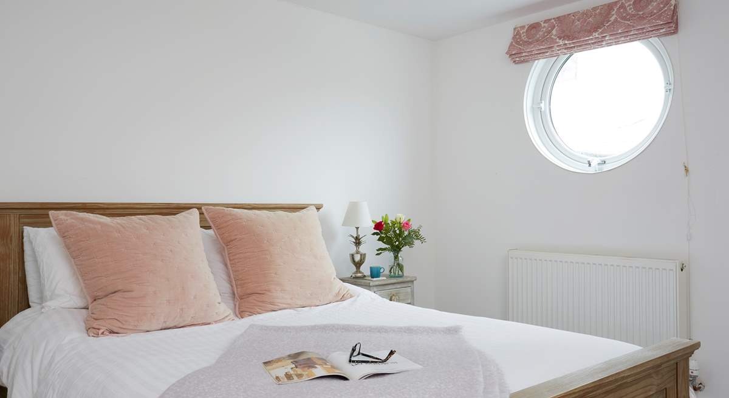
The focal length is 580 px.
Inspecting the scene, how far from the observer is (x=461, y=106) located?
407cm

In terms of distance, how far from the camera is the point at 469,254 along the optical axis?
4.02m

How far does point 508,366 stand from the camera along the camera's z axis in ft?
5.46

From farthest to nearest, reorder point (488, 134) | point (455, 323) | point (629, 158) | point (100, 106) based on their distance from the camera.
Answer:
point (488, 134) → point (629, 158) → point (100, 106) → point (455, 323)

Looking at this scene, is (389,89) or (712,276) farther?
(389,89)

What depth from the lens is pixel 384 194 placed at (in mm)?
3943

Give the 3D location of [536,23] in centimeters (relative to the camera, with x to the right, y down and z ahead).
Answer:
(106, -108, 355)

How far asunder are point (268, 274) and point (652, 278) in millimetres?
1979

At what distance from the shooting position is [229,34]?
3186 millimetres

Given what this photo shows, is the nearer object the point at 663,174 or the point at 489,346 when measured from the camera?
the point at 489,346

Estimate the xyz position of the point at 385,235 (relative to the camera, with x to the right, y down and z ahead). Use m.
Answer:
(0.13, 0.23, 3.57)

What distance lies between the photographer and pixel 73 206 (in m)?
2.57

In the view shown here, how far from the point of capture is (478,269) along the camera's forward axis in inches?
156

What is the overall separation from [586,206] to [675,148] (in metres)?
0.57

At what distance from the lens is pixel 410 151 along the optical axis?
13.5 ft

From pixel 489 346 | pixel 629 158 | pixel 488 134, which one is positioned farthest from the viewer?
pixel 488 134

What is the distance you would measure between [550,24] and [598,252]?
1388 millimetres

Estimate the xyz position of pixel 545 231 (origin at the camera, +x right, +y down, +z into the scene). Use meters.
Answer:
(1.12, 0.20, 3.57)

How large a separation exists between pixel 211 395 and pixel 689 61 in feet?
9.30

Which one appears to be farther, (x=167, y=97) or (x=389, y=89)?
(x=389, y=89)

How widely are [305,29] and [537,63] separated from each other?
1.48 m

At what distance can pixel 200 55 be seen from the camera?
307 cm

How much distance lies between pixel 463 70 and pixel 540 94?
0.61 metres
